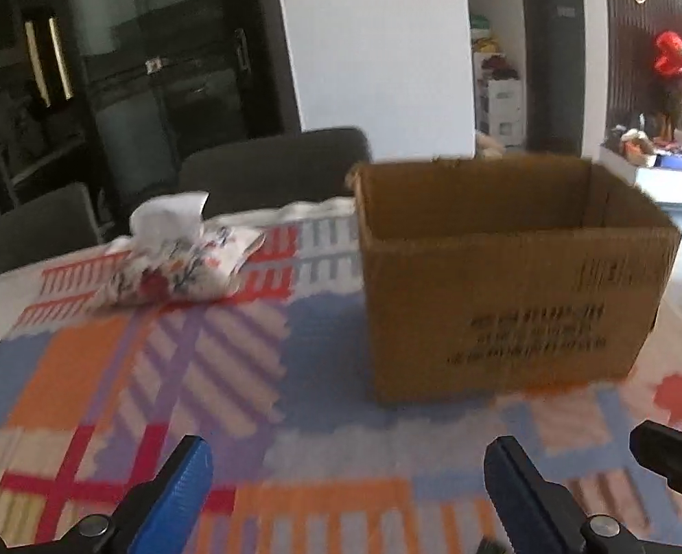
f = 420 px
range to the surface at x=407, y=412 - 0.3 m.
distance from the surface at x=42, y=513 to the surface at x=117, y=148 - 1.6 m.
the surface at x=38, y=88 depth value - 2.5 m.
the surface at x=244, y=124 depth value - 1.5 m.
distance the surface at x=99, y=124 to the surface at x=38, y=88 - 2.0 m.
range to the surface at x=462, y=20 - 1.2 m.
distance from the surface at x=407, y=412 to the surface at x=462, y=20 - 1.4 m.
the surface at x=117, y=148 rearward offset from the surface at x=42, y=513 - 1.2 m.
